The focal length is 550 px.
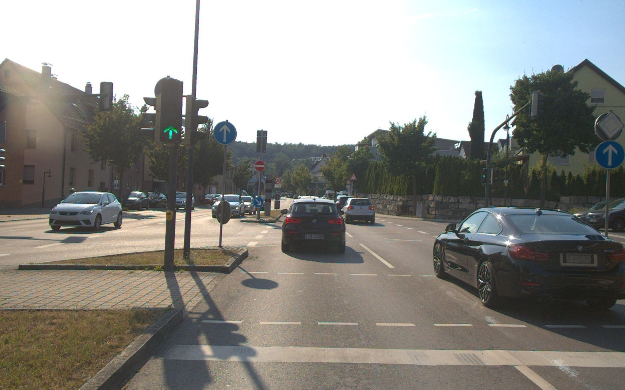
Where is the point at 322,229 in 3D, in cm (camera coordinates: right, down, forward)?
(27, 86, 1417)

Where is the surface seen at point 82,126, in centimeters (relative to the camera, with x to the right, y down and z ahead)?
(-1918, -542, 4577)

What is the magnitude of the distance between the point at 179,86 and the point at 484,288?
6.37 metres

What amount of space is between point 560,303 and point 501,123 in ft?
90.6

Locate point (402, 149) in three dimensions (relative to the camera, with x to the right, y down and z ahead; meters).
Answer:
(7.17, -3.47, 43.34)

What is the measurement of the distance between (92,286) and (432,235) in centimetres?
1586

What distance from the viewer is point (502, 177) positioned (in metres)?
38.3

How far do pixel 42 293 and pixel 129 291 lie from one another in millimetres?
1188

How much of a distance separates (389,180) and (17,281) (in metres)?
45.9

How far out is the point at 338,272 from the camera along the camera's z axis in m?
10.9

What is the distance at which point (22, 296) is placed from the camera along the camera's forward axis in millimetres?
7677

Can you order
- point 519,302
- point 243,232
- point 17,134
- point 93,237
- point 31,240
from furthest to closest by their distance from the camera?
point 17,134
point 243,232
point 93,237
point 31,240
point 519,302

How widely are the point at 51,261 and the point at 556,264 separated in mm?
10195

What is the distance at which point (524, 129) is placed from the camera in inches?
1378

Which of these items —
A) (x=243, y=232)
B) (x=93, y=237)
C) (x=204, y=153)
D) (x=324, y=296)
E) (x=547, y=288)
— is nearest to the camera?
(x=547, y=288)

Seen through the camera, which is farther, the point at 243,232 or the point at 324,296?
the point at 243,232

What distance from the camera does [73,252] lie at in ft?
44.8

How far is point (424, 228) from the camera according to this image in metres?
26.7

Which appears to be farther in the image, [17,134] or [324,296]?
[17,134]

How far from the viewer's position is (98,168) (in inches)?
1927

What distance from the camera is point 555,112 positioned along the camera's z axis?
34248mm

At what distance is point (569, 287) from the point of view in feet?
21.8
